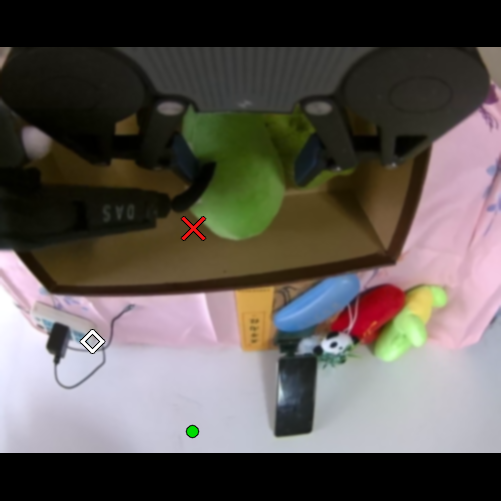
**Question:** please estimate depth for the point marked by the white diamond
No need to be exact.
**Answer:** 0.44 m.

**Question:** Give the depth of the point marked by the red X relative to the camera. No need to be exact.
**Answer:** 0.22 m.

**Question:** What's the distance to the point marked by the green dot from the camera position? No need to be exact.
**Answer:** 0.37 m.

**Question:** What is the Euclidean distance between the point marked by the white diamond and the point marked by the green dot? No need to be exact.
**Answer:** 0.28 m.

